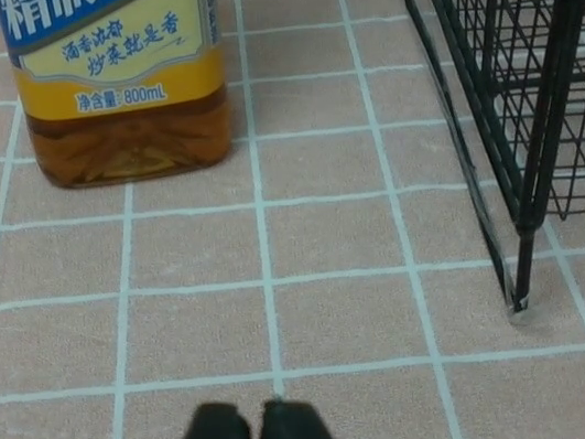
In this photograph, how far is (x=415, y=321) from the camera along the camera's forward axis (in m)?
0.319

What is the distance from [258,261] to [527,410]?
0.102 metres

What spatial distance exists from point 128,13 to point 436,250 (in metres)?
0.131

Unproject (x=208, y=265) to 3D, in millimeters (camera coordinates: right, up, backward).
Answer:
(-29, -16, -342)

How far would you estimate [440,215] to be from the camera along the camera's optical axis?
356 millimetres

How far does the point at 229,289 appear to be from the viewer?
1.090 ft

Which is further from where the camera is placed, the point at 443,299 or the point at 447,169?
the point at 447,169

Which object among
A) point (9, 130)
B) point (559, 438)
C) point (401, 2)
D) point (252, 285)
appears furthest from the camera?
point (401, 2)

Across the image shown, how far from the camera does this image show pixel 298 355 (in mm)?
310

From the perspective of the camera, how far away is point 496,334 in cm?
31.3

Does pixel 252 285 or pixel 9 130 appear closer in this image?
pixel 252 285

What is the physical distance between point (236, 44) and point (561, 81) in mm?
216

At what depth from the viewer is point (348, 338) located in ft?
1.032

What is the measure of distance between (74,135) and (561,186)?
0.175m

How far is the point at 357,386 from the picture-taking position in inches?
11.78

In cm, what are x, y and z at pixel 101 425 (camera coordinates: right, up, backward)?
(-5.6, -6.1, -29.1)

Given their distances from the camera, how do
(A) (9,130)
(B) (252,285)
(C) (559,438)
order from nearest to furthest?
(C) (559,438) < (B) (252,285) < (A) (9,130)

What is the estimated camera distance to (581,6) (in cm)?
24.3

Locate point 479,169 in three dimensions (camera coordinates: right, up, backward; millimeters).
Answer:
(69, 19, -374)

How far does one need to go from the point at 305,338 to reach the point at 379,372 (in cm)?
2.7

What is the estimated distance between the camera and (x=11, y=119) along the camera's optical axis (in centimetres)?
40.9

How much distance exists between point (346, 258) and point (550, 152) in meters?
0.089

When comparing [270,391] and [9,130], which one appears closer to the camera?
[270,391]
